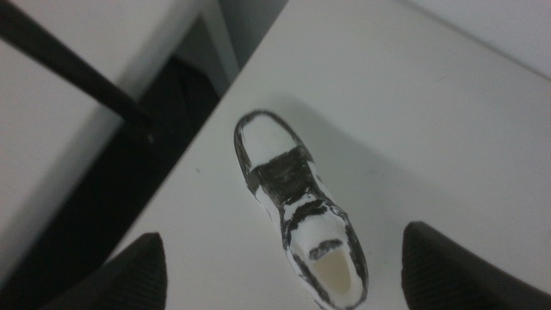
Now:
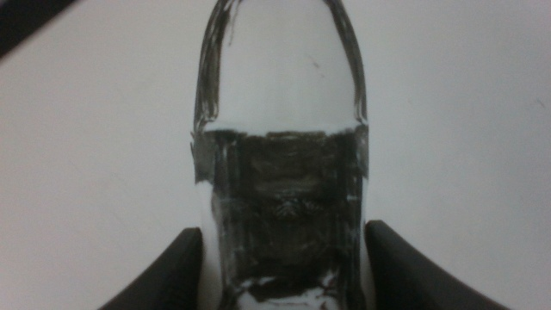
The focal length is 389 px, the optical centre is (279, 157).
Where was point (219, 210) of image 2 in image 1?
moved
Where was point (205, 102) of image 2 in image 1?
moved
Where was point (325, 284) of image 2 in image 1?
moved
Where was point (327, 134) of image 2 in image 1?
moved
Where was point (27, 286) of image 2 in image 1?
out of view
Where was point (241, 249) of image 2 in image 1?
moved
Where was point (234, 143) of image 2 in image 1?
moved
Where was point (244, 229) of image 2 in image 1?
moved
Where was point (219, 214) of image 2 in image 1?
moved
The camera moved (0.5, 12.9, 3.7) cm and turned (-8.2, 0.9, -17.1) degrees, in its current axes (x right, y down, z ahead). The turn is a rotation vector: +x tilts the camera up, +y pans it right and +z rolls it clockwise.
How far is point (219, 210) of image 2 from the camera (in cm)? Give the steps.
Match in image 1: it moved, so can't triangulate
Estimated depth ~ 8.8 cm
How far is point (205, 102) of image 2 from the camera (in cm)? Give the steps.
Match in image 1: it moved, so can't triangulate
Estimated depth ~ 9.3 cm
